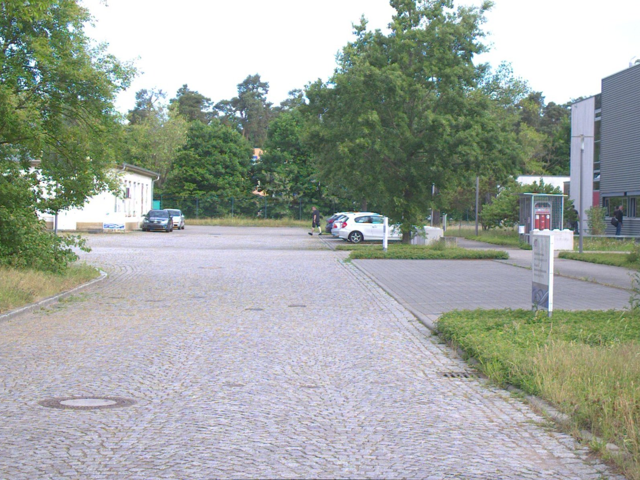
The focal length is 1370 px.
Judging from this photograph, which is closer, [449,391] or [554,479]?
[554,479]

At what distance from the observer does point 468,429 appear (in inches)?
399

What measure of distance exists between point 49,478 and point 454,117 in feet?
148

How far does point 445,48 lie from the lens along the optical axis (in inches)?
2109

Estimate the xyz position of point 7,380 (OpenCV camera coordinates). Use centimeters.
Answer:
(-292, 130, 1278)

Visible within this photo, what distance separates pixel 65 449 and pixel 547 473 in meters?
3.12

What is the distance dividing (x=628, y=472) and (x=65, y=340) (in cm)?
973

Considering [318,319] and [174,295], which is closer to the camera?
[318,319]

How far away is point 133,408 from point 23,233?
1668 cm

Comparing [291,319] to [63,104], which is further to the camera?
[63,104]

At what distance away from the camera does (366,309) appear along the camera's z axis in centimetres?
2255

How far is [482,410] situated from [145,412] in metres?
2.74

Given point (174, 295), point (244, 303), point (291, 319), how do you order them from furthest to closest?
point (174, 295) > point (244, 303) > point (291, 319)

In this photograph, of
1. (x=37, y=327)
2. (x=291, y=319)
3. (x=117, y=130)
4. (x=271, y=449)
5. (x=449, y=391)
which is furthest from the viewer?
(x=117, y=130)

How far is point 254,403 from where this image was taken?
1142 centimetres

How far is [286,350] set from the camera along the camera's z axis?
15845 millimetres

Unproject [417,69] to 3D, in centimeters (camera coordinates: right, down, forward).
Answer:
(394, -681, 5521)

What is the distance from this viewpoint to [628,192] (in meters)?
70.2

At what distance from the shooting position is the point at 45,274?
81.2ft

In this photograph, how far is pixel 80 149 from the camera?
92.2 feet

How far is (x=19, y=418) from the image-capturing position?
10.5 metres

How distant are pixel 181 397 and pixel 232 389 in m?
0.80

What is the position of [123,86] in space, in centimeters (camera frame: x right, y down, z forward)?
(-368, -285, 2557)
